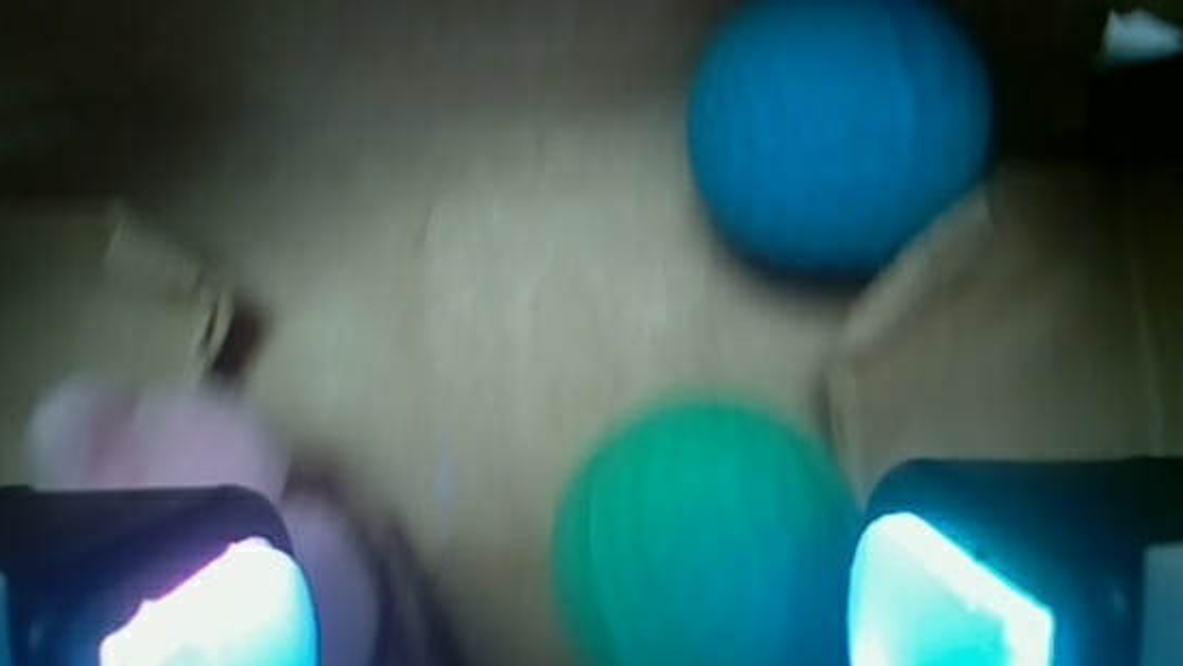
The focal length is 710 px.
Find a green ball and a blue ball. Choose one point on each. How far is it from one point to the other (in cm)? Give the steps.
Green ball: at (705, 561), depth ≈ 7.6 cm
Blue ball: at (839, 121), depth ≈ 9.1 cm
Gap across the image ≈ 5.5 cm
Depth gap = 9.1 − 7.6 = 1.5 cm
Distance = √(gap across the image² + depth gap²) = √(5.5² + 1.5²) = 5.7 cm
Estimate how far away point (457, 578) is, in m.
0.112
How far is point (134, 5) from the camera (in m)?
0.110
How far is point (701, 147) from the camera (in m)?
0.103
